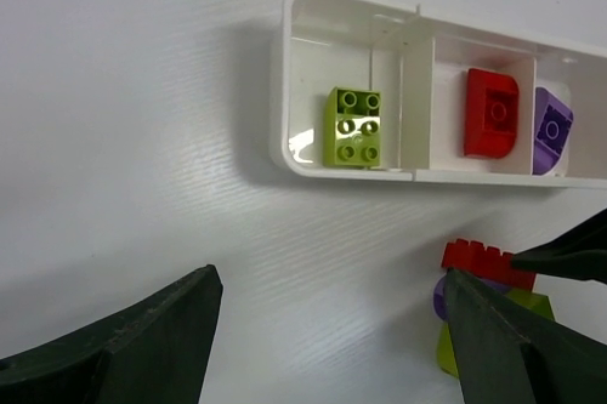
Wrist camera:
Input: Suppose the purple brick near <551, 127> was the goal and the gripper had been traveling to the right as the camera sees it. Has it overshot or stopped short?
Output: Stopped short.
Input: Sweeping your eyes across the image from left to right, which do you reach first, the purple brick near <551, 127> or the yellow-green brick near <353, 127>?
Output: The yellow-green brick.
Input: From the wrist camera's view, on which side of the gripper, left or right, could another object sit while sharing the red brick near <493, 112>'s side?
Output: Right.
